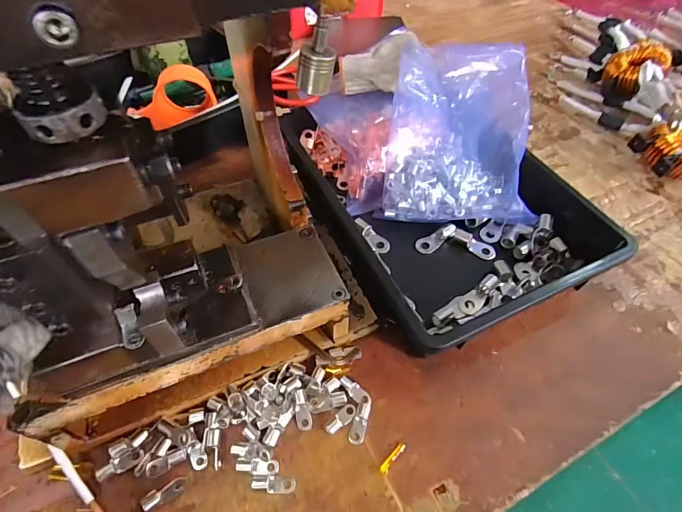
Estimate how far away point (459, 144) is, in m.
0.420
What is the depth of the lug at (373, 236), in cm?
45.2
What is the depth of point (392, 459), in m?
0.313
